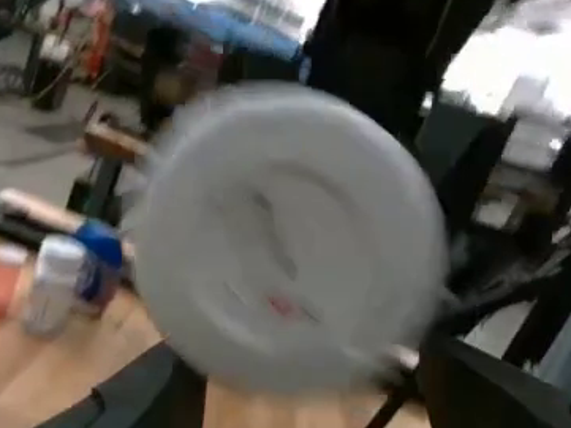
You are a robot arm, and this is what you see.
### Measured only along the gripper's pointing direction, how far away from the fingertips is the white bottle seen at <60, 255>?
13.7 in

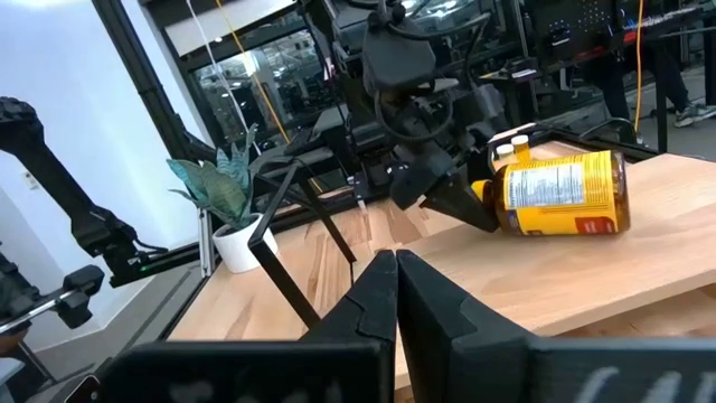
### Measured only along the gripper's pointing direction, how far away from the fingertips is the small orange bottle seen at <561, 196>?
8.1 in

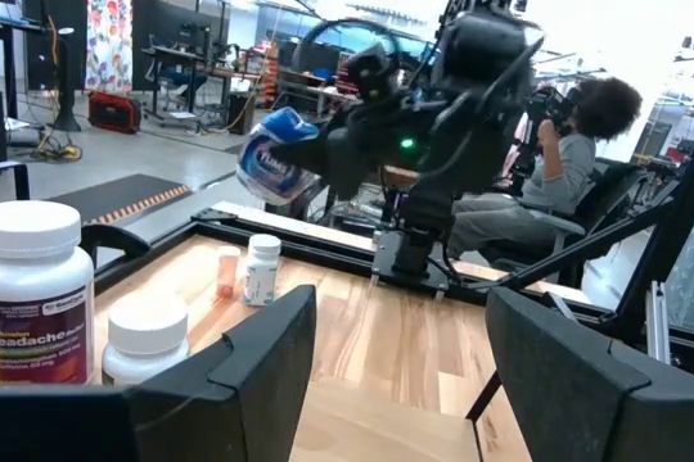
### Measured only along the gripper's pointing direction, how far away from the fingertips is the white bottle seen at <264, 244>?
15.2 in

